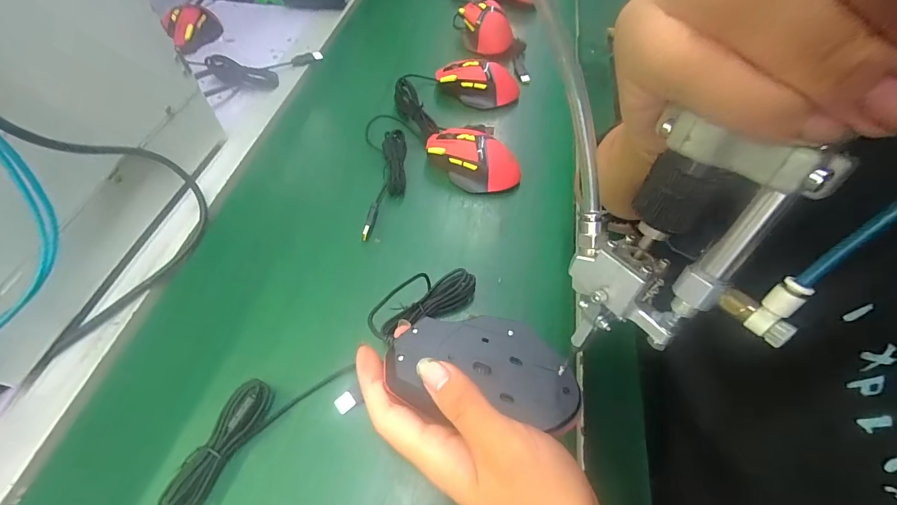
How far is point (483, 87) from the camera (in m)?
0.51
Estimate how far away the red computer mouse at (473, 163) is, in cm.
45.1
